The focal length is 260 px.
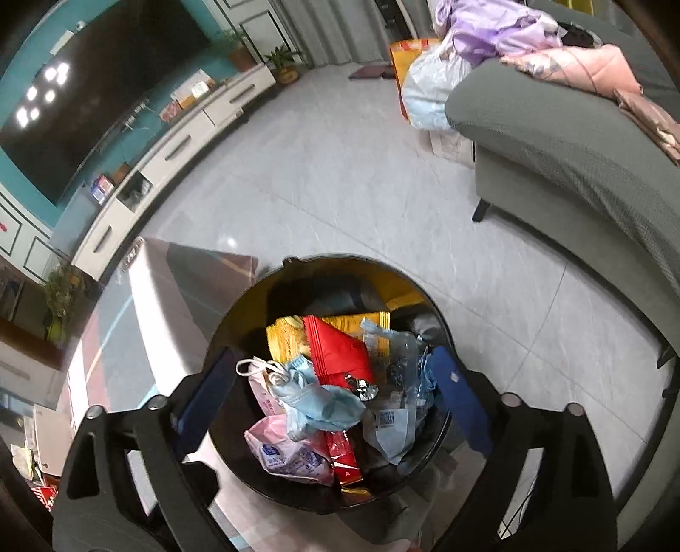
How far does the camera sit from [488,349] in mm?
504

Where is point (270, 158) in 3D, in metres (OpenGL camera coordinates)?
(-0.339, 0.594, -1.201)

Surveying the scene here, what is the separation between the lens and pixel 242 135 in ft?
5.01

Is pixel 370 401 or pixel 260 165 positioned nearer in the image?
pixel 370 401

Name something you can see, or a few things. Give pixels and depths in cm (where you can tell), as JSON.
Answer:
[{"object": "sofa", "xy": [573, 161]}, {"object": "open grey floor", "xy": [361, 191], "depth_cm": 85.6}, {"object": "red wrapper", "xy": [340, 353], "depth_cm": 18.7}]

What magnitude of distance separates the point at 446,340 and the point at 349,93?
5.344 ft

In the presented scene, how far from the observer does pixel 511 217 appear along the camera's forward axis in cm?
61.8

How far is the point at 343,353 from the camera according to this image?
187 millimetres

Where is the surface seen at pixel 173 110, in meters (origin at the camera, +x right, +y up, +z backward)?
(-1.239, 1.247, -1.384)

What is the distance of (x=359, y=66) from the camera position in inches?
61.56

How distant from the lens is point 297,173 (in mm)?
1041

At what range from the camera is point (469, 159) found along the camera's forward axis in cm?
70.9

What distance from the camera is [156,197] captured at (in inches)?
58.50

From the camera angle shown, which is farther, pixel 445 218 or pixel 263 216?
pixel 263 216

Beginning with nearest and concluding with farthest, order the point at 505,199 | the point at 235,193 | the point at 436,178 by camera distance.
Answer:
1. the point at 505,199
2. the point at 436,178
3. the point at 235,193

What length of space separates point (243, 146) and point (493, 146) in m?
1.48

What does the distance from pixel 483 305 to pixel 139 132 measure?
2.25 m

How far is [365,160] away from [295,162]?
34.7 centimetres
